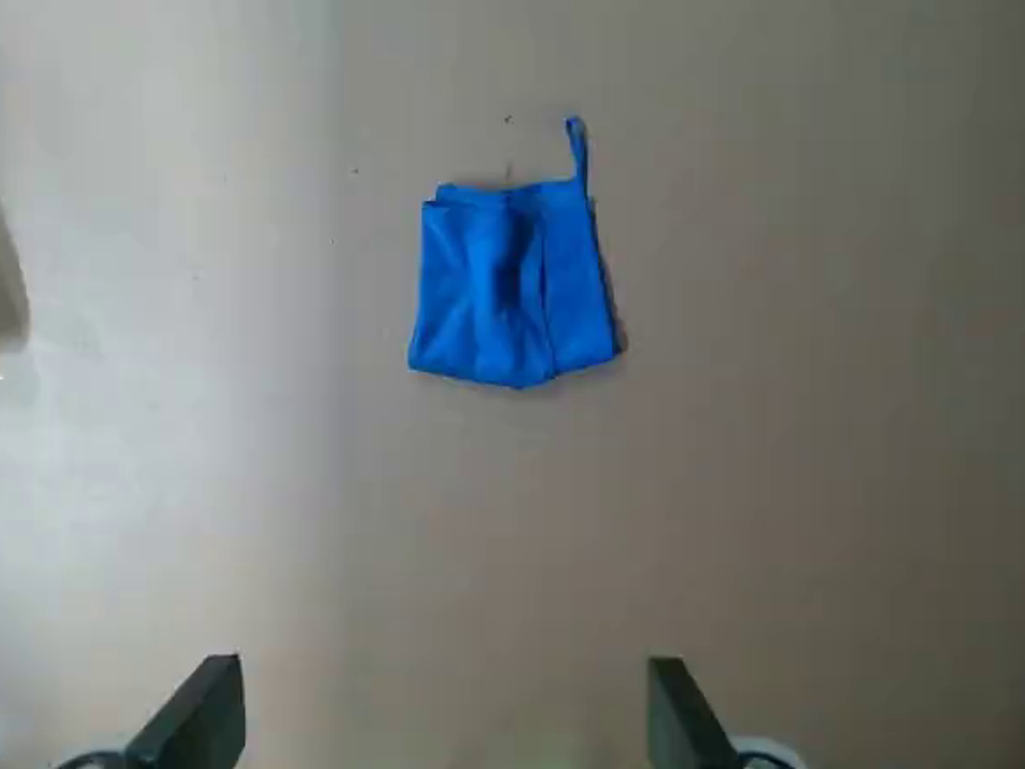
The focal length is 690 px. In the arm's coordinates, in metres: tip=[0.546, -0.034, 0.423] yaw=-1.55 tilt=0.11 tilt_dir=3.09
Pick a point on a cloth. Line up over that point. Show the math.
Cloth: at (514, 307)
Going straight down, the gripper lands at: (482, 381)
Gap right in the image ≈ 0.025 m
Gap up in the image ≈ 0.058 m
Image right, in the arm's axes = (cos(yaw), sin(yaw)) = (cos(-1.55), sin(-1.55)) = (0.021, -1.000)
Image up, in the arm's axes = (-sin(yaw), cos(yaw)) = (1.000, 0.021)
Move = gap right * image right + gap up * image up = 0.025 * (0.021, -1.000) + 0.058 * (1.000, 0.021) = (0.059, -0.024) m
Target = tip + move = (0.546, -0.034) + (0.059, -0.024) = (0.605, -0.058) m
Distance to move = sqrt(0.059^2 + (-0.024)^2) = 0.064 m
Lined up before the move (within 0.02 m)? 0.064 >= 0.02, so no
